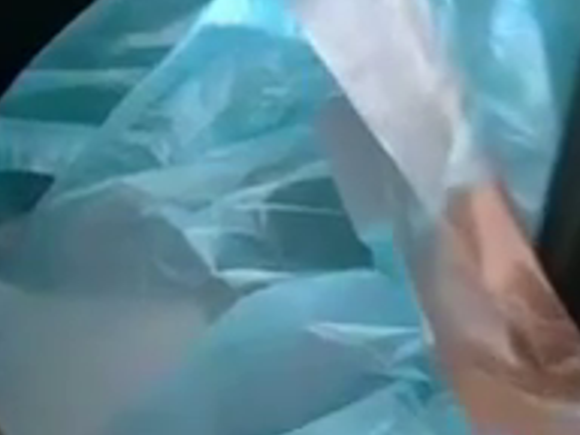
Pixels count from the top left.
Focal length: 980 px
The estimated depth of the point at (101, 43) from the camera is 10.3 in.
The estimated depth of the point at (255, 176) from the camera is 8.5 in.
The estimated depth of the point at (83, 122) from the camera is 10.4 in.
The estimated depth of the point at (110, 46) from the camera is 10.3 in.
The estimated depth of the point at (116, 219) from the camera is 9.0 in.
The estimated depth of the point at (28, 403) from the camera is 8.0 in.
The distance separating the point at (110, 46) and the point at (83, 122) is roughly 0.8 in.
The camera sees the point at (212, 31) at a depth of 9.4 in.
